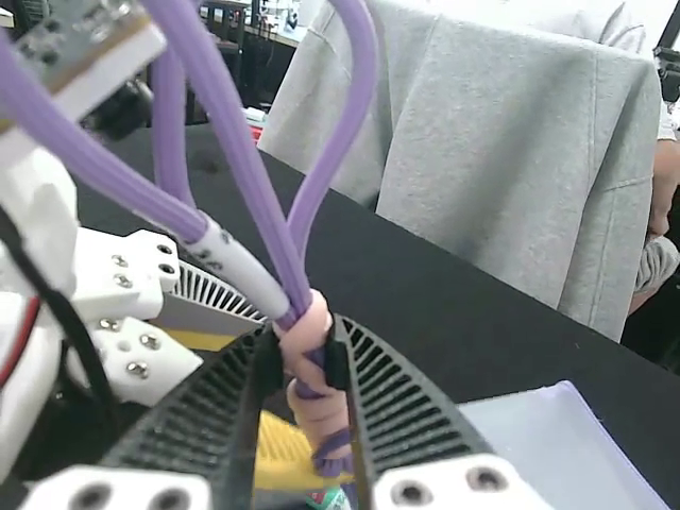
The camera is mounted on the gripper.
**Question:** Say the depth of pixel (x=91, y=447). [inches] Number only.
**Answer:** 4.7

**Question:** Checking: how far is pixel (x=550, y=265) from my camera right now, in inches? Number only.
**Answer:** 24.8

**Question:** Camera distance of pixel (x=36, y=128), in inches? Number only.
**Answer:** 3.1

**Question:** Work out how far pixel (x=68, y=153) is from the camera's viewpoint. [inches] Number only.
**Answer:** 3.2

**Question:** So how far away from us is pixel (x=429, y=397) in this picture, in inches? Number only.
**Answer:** 3.7

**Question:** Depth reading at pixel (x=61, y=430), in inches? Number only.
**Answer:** 4.6

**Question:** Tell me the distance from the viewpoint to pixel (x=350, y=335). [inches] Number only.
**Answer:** 4.6

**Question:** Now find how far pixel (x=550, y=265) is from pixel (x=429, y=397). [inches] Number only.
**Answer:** 23.5

